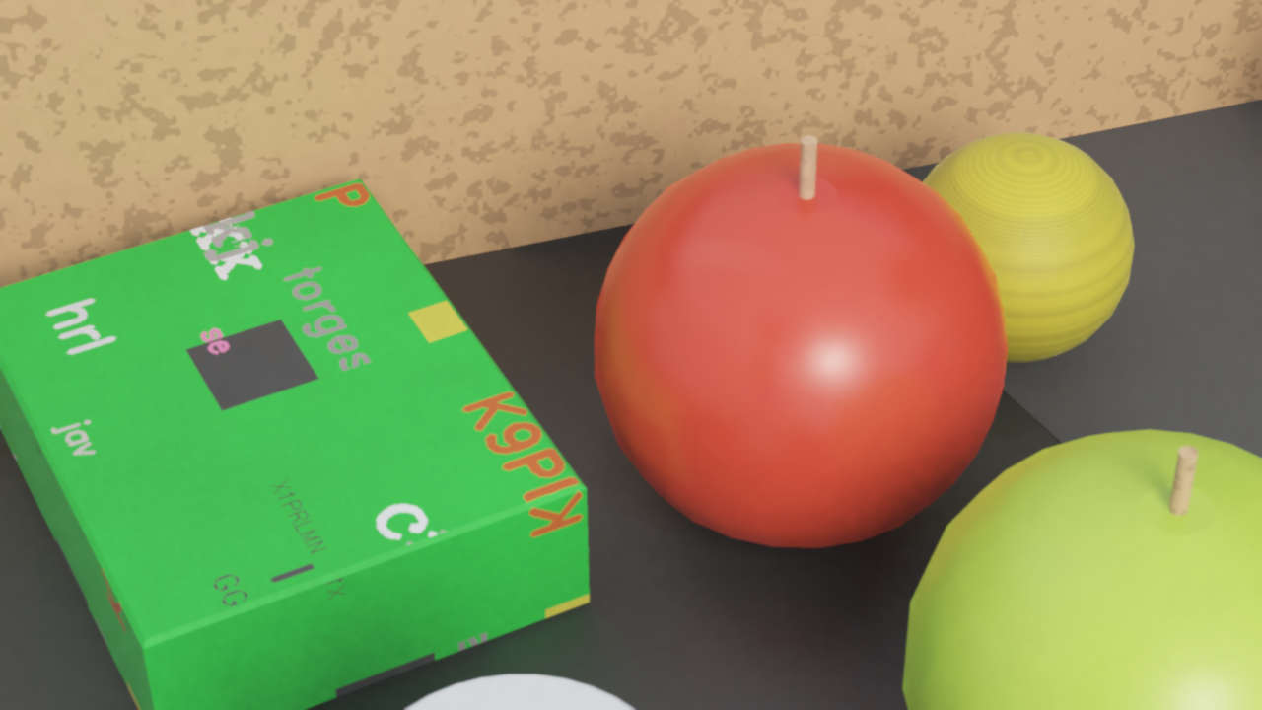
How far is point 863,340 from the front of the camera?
381 mm

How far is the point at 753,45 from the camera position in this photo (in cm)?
46.8

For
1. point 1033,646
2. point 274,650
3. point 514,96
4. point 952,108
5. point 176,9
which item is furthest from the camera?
point 952,108

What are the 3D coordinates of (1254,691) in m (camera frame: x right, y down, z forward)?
(0.079, 0.043, 0.326)

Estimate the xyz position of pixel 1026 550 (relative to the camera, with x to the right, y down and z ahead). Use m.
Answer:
(0.052, 0.026, 0.340)

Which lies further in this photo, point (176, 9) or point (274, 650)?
point (176, 9)

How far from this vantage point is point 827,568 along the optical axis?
1.370 ft

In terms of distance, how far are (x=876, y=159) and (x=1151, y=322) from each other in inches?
3.19

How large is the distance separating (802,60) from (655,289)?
0.318 feet

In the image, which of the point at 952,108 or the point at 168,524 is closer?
the point at 168,524

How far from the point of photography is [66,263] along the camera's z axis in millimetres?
453

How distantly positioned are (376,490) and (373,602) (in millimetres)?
18

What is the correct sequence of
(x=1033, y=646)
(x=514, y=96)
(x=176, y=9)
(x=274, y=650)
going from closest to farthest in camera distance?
(x=1033, y=646), (x=274, y=650), (x=176, y=9), (x=514, y=96)

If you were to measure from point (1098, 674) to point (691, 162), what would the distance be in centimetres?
17.8

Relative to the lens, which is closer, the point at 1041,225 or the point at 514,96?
the point at 1041,225

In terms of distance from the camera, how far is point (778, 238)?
0.39m

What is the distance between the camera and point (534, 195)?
1.559ft

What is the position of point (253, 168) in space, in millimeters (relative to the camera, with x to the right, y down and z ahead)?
(-66, -33, 452)

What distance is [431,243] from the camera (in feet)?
1.56

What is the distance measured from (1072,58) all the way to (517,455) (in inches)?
6.15

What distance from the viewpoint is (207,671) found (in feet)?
1.25

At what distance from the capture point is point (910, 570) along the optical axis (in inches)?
16.42
